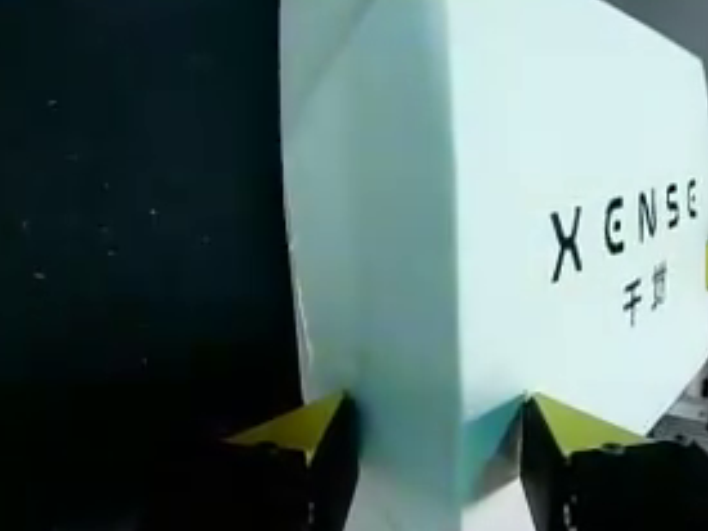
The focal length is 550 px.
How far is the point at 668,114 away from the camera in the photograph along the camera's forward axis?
0.164m

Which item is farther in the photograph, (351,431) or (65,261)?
(351,431)

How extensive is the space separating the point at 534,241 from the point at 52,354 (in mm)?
97

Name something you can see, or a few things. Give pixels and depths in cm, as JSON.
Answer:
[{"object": "box", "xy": [477, 241], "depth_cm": 9.6}]

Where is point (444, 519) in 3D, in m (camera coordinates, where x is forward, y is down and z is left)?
(0.104, 0.054, -0.017)

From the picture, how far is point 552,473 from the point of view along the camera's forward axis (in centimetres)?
8.9

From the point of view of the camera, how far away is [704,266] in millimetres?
217

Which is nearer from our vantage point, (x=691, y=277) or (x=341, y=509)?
(x=341, y=509)

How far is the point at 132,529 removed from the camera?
0.327 feet

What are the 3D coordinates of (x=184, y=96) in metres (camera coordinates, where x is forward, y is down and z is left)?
(0.098, -0.031, 0.033)

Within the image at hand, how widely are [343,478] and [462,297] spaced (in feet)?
0.143

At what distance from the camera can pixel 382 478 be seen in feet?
0.363

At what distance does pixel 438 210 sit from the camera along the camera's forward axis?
0.303 ft

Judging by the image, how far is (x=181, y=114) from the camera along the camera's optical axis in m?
0.098

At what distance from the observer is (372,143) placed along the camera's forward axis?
0.315ft

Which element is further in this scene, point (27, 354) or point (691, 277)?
point (691, 277)

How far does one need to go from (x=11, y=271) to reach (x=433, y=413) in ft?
0.265

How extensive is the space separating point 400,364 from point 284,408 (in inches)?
1.40
